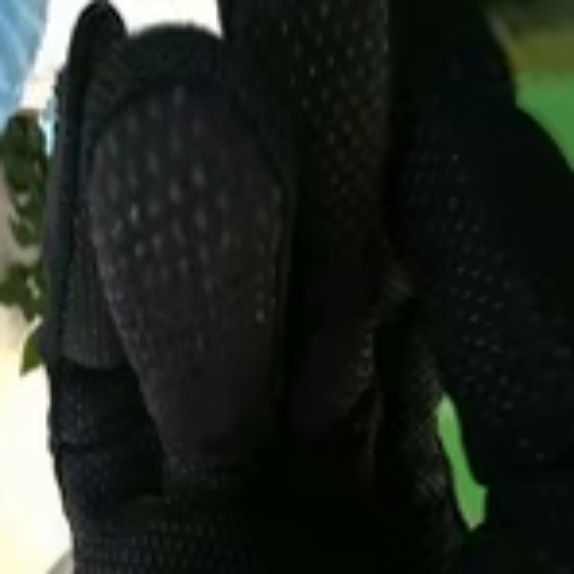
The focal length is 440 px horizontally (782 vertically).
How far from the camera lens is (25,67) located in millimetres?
93

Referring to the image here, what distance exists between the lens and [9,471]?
2943 millimetres

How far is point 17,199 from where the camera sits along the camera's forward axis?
2773mm

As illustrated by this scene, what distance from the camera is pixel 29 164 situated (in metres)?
2.73

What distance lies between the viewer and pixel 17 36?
90mm

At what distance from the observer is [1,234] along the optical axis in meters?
2.79

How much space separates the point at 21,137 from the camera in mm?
2722
